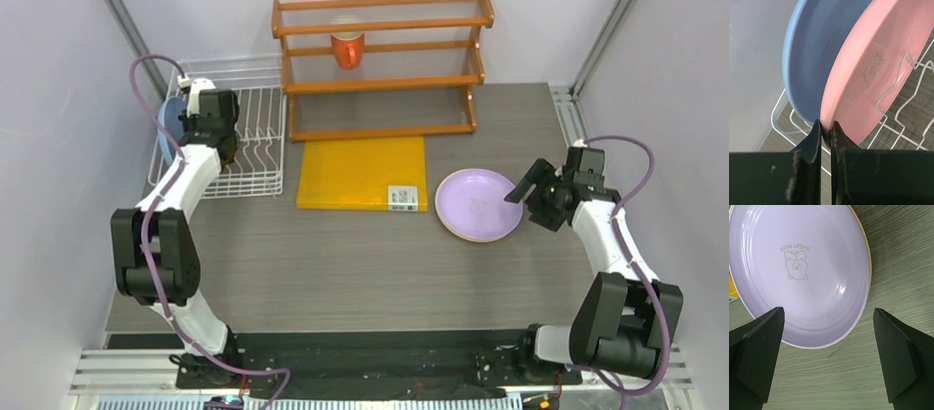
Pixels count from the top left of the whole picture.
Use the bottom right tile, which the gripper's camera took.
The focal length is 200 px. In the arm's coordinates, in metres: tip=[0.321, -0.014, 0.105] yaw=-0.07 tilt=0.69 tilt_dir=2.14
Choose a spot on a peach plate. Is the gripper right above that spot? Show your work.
Peach plate: pixel (867, 261)
Spot straight below the gripper: (856, 286)
Gap right in the picture ≈ 0.013 m
Gap up in the picture ≈ 0.029 m
Picture right, in the arm's axes = (cos(yaw), sin(yaw)) = (cos(-0.07), sin(-0.07)) = (0.998, -0.070)
Picture up, in the arm's axes = (-sin(yaw), cos(yaw)) = (0.070, 0.998)
Move = gap right × picture right + gap up × picture up = 0.013 × (0.998, -0.070) + 0.029 × (0.070, 0.998) = (0.015, 0.028) m
New position = tip + move = (0.321, -0.014) + (0.015, 0.028) = (0.336, 0.014) m
Length of the move = √(0.015² + 0.028²) = 0.032 m
Lined up (within 0.02 m)? 0.032 ≥ 0.02, so no
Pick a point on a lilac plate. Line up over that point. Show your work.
Lilac plate: pixel (800, 256)
Spot straight below the gripper: (856, 286)
Gap right in the picture ≈ -0.074 m
Gap up in the picture ≈ 0.022 m
Picture right, in the arm's axes = (cos(yaw), sin(yaw)) = (cos(-0.07), sin(-0.07)) = (0.998, -0.070)
Picture up, in the arm's axes = (-sin(yaw), cos(yaw)) = (0.070, 0.998)
Move = gap right × picture right + gap up × picture up = -0.074 × (0.998, -0.070) + 0.022 × (0.070, 0.998) = (-0.072, 0.027) m
New position = tip + move = (0.321, -0.014) + (-0.072, 0.027) = (0.249, 0.013) m
Length of the move = √((-0.072)² + 0.027²) = 0.077 m
Lined up before moving (within 0.02 m)? 0.077 ≥ 0.02, so no
